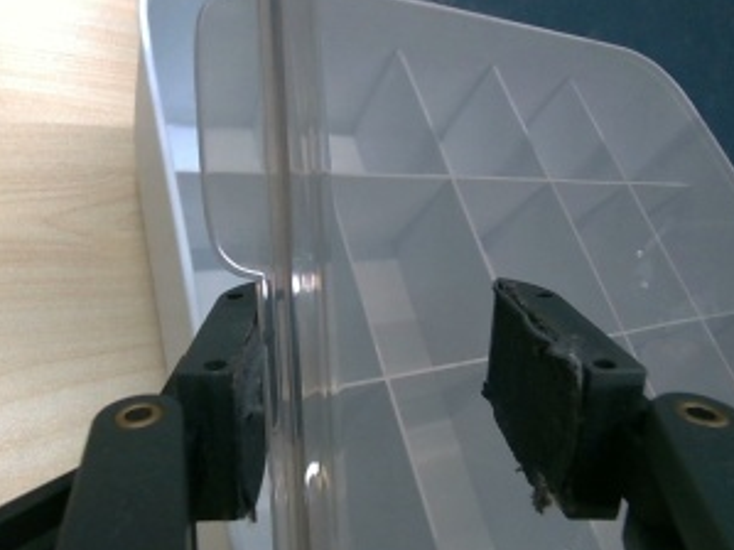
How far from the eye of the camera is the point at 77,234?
0.203 metres

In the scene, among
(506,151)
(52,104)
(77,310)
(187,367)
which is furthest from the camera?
(506,151)

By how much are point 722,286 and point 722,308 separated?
0.48 inches

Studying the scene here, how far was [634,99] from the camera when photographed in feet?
1.026

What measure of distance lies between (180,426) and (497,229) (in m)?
0.224

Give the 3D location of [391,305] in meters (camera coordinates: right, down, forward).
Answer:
(0.011, 0.014, 0.251)

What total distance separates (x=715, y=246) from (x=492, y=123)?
137 mm

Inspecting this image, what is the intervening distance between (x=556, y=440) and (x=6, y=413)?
17.2cm

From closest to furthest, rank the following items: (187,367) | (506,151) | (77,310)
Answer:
(187,367)
(77,310)
(506,151)

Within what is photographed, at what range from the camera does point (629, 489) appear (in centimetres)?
7.4

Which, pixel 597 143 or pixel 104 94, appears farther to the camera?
pixel 597 143

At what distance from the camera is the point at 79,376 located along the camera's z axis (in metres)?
0.182

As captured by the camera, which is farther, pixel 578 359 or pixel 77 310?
pixel 77 310

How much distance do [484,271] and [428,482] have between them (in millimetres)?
90

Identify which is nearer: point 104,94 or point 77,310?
point 77,310

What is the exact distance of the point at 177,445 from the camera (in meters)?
0.060

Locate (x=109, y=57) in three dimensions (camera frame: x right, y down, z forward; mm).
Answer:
(-122, -103, 246)

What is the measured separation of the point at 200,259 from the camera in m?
0.222

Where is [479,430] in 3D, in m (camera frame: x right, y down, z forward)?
(0.049, 0.069, 0.236)

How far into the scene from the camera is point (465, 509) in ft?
0.733

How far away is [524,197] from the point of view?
10.26 inches

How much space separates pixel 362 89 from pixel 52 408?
0.625ft

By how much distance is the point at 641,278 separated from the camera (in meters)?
0.290
